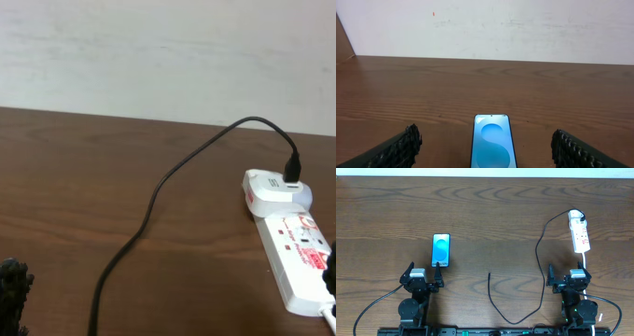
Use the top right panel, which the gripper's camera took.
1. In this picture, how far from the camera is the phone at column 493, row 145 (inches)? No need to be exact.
Somewhere near 11 inches.
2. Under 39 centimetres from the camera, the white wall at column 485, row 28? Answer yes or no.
no
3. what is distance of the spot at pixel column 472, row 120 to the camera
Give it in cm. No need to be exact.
I'd estimate 34 centimetres.
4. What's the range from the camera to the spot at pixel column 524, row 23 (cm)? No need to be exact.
I'd estimate 55 centimetres.
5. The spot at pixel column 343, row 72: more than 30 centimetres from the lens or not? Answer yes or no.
yes
